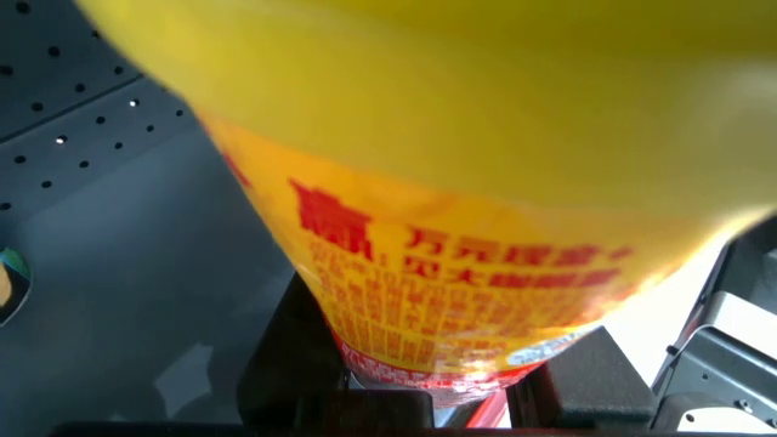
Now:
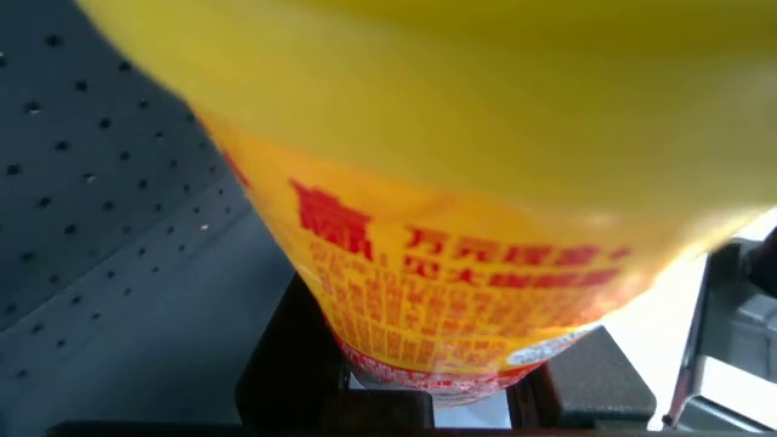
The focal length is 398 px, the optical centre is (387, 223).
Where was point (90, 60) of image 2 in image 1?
out of view
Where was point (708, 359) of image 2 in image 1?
[727, 295]
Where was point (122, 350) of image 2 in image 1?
[141, 185]
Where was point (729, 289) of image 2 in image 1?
[761, 234]
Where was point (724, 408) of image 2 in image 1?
[734, 341]
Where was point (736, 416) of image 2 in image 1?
[744, 349]
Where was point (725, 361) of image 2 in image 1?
[745, 298]
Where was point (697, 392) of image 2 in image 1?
[709, 324]
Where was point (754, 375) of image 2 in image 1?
[770, 312]
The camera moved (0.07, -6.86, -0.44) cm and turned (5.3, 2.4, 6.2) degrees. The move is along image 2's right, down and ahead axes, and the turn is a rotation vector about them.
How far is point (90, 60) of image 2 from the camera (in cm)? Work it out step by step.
In image 1: out of view, so can't triangulate
Depth by eye ~ 19.5 cm
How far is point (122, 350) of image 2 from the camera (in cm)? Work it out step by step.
In image 1: (141, 185)
Lens distortion: small
Without the rotation = (141, 185) rotated by (-5.3, -2.4, -6.2) degrees = (117, 250)
Parallax in y = 250 - 350 = -100 px
Pixels from centre = 250 - 223 = 27 px
Depth = (focal length * move down - pixels from centre * move ahead) / parallax = (398 * (-6.86) - 27 * (-0.44)) / (-100) = (-2730.28 - (-11.88)) / (-100) = -2718.4 / (-100) = 27.2 cm
